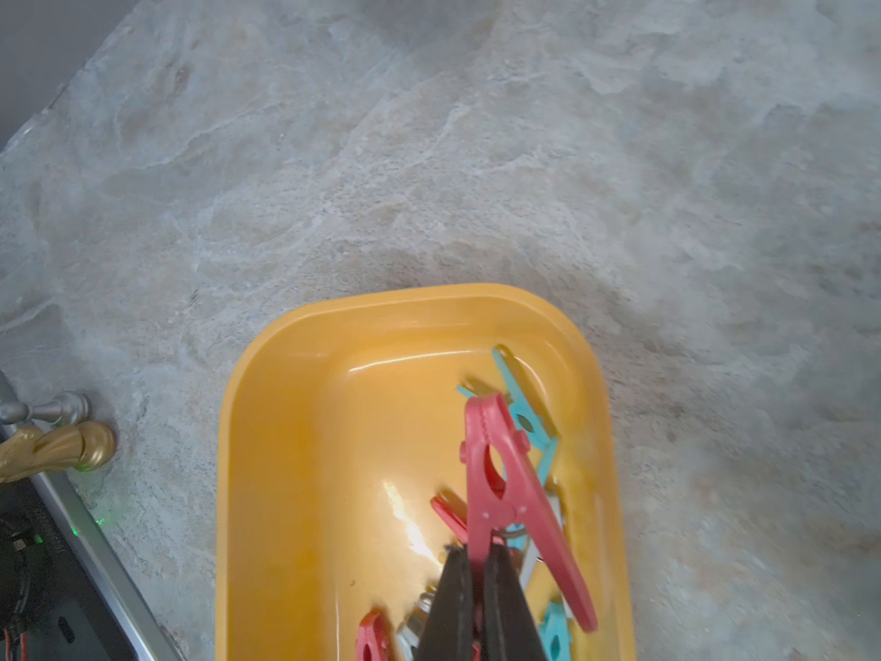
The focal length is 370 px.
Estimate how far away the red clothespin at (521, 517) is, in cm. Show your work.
Physical size ≈ 2.1 cm
Edges: (469, 539), (551, 506)
Size in pixels = sqrt((551 - 469)^2 + (539 - 506)^2) = 88 px
Depth = focal length * physical size / size in pixels = 370 * 2.1 / 88 = 8.8 cm
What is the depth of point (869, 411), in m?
0.187
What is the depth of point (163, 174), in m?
0.269
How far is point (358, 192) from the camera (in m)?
0.245
